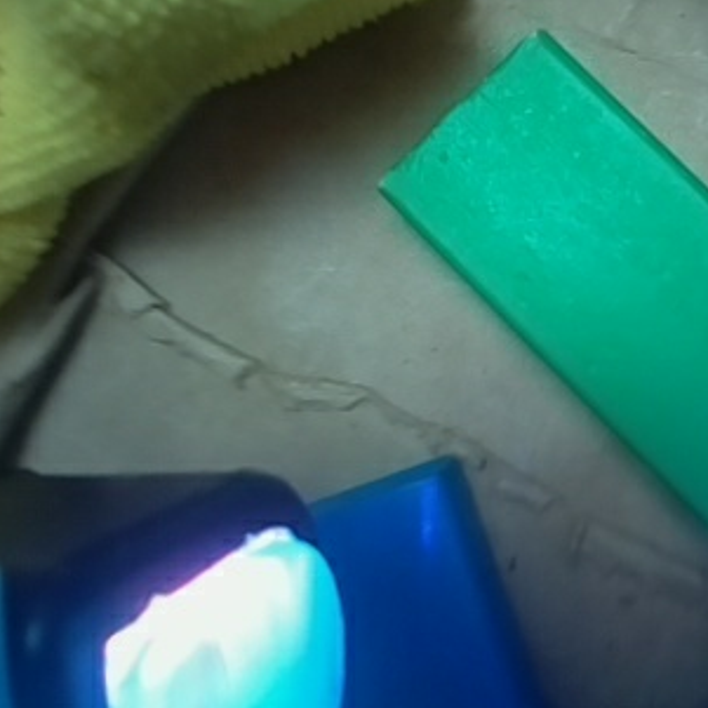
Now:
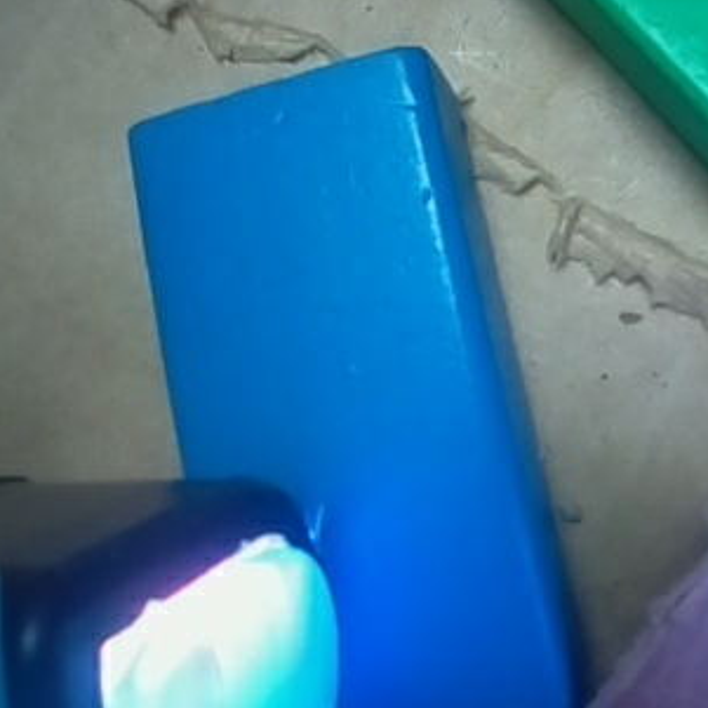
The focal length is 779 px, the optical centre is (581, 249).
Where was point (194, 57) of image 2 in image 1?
[264, 410]
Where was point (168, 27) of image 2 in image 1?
[240, 386]
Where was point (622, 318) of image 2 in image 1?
[621, 602]
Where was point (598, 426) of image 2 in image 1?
[608, 683]
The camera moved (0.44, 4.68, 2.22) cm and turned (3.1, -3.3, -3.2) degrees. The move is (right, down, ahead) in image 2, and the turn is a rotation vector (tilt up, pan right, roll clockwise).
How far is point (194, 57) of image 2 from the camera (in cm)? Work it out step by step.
Same point in image 1: (264, 410)
Lens distortion: too large to triangulate
Estimated depth ≈ 8.4 cm
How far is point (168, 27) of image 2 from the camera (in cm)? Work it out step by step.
Same point in image 1: (240, 386)
Lens distortion: too large to triangulate
Estimated depth ≈ 8.4 cm
